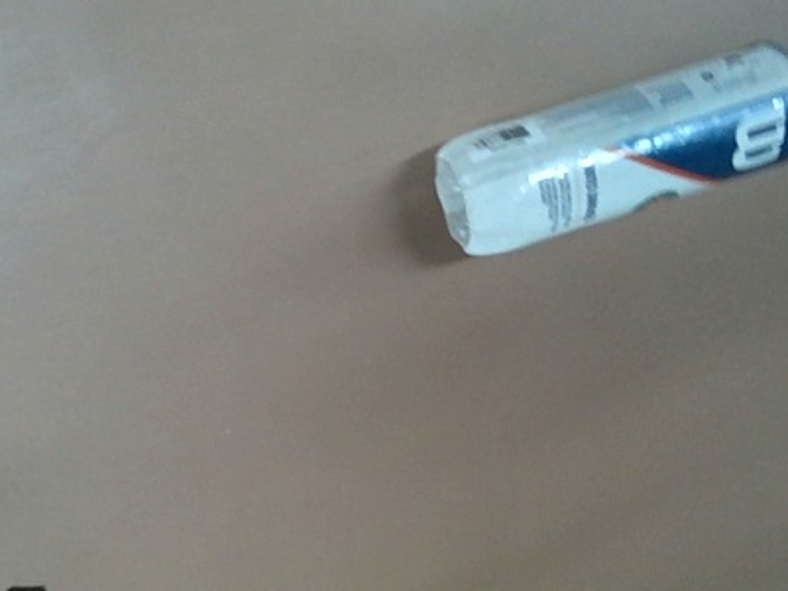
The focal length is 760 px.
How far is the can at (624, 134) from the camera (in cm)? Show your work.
Physical size ≈ 7.0 cm
Opposite edges: (611, 90), (646, 203)
Size in pixels = √((646 − 611)² + (203 − 90)²) = 118 px
Distance from the camera = focal length × physical size / size in pixels = 760 × 7.0 / 118 = 45.1 cm
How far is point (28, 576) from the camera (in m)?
0.554
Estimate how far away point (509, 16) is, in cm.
47.1
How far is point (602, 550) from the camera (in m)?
0.617
